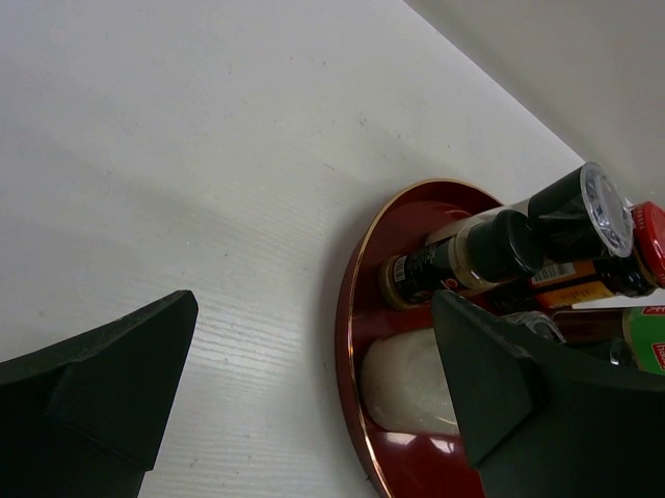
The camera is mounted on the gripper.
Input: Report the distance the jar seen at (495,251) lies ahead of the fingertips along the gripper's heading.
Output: For the fingertips to be even with the jar seen at (495,251), the arm must advance 2.3 inches.
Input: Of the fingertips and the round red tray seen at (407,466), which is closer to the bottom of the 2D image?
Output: The round red tray seen at (407,466) is nearer the bottom of the 2D image than the fingertips.
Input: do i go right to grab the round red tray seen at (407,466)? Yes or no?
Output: yes
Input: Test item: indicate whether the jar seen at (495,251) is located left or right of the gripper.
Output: To line up with the jar seen at (495,251), the gripper must shift right.
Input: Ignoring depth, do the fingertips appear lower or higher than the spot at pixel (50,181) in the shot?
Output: The fingertips are lower in the shot.
